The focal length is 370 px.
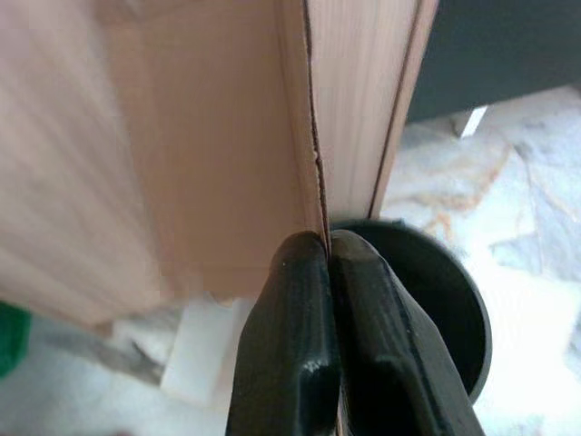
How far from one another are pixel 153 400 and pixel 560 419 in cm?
73.1

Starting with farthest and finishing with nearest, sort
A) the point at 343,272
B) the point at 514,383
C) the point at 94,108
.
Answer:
the point at 514,383
the point at 94,108
the point at 343,272

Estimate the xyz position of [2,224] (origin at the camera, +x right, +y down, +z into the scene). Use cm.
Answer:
(-30.0, 0.9, 37.8)

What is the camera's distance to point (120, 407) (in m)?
0.699

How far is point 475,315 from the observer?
1.557 ft

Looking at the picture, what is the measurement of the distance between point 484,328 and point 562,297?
0.431 m

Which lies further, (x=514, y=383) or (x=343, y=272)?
(x=514, y=383)

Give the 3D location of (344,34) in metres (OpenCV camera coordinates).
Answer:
(0.044, -0.156, 0.316)

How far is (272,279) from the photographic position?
0.233 feet

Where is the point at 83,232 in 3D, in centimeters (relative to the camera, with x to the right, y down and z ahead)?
(-24.2, 1.8, 42.2)

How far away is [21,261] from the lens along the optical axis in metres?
0.433

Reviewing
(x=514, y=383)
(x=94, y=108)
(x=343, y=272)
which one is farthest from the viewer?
(x=514, y=383)

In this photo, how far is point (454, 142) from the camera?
935 millimetres

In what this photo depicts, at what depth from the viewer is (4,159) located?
0.316 m

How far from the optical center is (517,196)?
857mm

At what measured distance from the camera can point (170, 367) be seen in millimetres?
715

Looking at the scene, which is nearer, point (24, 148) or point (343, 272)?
point (343, 272)

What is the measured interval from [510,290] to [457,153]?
0.349 meters

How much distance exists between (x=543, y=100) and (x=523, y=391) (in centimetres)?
74.9

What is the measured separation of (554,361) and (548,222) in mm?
303

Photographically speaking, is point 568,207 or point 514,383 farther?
point 568,207

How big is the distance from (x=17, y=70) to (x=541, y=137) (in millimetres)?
1064

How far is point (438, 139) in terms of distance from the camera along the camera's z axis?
941 mm
